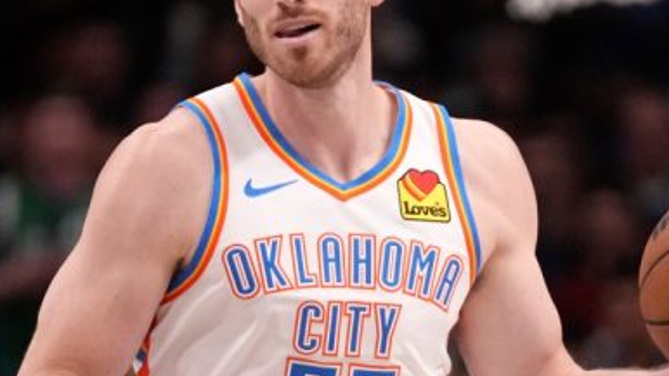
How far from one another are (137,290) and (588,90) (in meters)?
15.4

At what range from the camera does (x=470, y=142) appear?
34.2 ft

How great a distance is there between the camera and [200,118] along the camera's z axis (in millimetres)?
9860

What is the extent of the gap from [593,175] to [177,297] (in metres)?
13.9

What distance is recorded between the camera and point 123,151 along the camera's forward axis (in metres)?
9.62

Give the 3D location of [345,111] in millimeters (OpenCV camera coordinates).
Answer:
(25, -170, 10087)

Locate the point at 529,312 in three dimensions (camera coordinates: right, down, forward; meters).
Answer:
(0.44, 0.28, 10.30)

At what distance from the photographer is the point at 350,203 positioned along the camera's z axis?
9812mm

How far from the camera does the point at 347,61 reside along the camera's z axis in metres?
9.92

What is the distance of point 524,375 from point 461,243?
0.48 m

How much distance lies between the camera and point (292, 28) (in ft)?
31.7

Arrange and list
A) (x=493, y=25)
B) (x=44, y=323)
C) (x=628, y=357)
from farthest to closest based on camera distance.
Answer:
(x=493, y=25), (x=628, y=357), (x=44, y=323)

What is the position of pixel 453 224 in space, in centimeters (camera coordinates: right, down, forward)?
(26, 8, 1000)

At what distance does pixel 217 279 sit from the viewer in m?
9.51

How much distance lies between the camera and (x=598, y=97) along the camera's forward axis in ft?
80.5

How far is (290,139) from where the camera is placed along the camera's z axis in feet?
32.7

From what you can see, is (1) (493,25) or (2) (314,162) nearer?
(2) (314,162)

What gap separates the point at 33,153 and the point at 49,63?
20.0 ft

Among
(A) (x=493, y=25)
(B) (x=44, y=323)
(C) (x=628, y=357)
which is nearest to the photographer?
(B) (x=44, y=323)

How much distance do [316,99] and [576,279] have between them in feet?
40.3

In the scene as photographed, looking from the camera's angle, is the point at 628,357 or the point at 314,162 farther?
the point at 628,357

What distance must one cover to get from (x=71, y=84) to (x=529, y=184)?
599 inches

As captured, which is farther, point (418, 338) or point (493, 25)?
point (493, 25)
